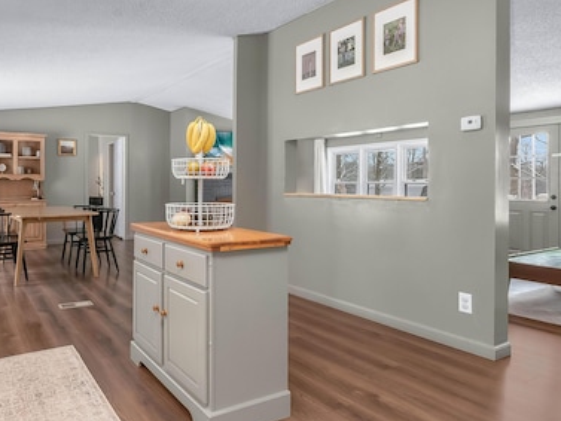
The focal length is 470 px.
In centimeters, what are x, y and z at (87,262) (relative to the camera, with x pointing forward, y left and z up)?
(593, 258, -69)

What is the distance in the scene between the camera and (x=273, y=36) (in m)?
4.52

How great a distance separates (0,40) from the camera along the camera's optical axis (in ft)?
12.2

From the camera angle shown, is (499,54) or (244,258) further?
(499,54)

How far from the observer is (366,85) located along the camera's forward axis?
361 centimetres

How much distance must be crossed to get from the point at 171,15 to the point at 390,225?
2.44 meters

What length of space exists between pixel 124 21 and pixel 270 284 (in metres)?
2.86

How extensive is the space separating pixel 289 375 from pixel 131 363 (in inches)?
35.2

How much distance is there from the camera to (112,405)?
2.10 metres

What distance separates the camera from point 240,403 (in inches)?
76.9

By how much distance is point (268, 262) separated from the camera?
6.63 ft

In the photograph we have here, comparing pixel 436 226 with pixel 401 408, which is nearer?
pixel 401 408

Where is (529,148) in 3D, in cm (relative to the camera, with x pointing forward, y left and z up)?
(720, -351, 91)

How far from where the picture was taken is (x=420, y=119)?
3243 mm

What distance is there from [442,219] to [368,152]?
314 centimetres

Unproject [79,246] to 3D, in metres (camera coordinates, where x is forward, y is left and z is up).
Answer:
(5.40, 2.45, -0.44)

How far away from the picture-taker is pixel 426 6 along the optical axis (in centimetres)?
317

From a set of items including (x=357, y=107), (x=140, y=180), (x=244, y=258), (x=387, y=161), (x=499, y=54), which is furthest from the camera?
(x=140, y=180)

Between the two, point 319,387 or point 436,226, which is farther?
point 436,226

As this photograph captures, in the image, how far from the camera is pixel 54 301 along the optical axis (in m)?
3.88

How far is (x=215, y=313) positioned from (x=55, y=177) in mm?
6784

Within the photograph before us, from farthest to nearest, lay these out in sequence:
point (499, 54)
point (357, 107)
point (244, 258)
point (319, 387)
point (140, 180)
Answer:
point (140, 180), point (357, 107), point (499, 54), point (319, 387), point (244, 258)

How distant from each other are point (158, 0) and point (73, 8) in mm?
637
